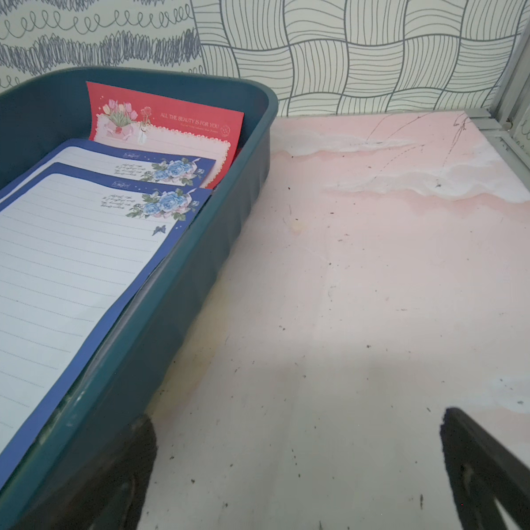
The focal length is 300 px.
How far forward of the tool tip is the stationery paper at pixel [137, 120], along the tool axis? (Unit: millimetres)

Estimated 271 millimetres.

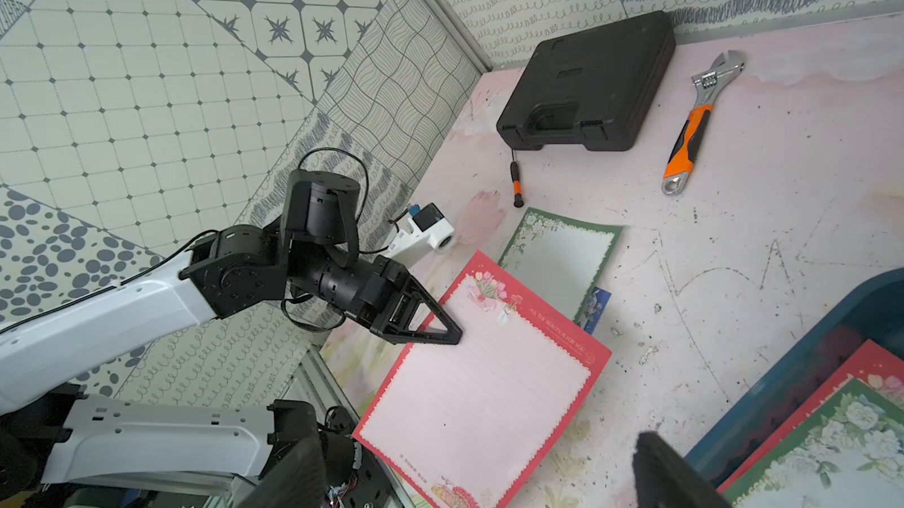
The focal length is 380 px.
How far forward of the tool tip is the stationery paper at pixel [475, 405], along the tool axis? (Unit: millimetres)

Estimated 208 millimetres.

